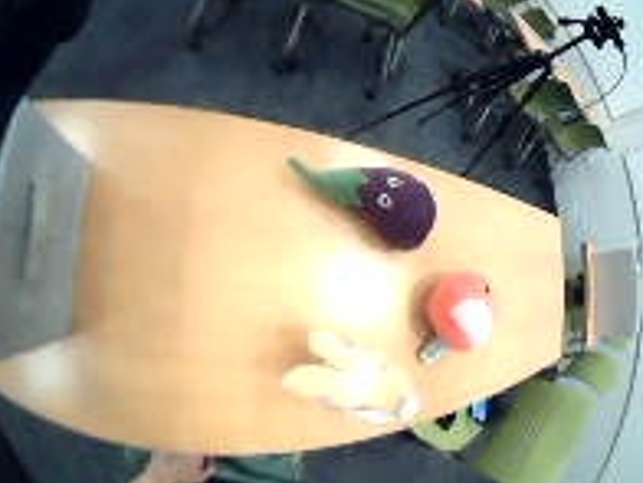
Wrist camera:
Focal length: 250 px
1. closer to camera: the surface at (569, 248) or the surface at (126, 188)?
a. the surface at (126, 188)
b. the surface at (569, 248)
a
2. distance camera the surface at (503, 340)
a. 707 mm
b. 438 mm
b
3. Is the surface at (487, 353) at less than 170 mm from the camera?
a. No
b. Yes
a
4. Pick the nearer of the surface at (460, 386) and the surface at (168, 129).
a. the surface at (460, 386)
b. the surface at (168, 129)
b
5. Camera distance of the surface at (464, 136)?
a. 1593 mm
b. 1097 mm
a
